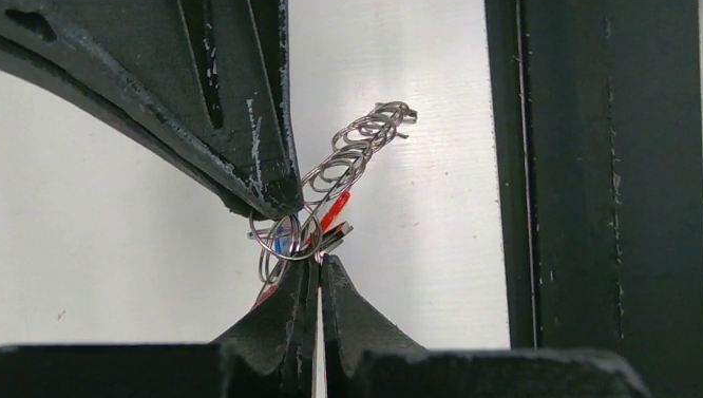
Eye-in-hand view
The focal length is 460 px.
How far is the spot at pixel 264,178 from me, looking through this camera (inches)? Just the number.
5.3
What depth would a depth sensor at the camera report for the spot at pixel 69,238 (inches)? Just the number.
16.5
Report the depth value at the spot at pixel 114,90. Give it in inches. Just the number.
4.0
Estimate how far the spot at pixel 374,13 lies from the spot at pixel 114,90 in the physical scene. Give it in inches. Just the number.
12.9
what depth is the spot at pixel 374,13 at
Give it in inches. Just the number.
15.5
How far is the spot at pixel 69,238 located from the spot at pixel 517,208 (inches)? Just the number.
16.1
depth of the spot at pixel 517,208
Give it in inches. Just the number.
15.4
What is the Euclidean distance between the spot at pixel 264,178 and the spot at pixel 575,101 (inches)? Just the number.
13.1
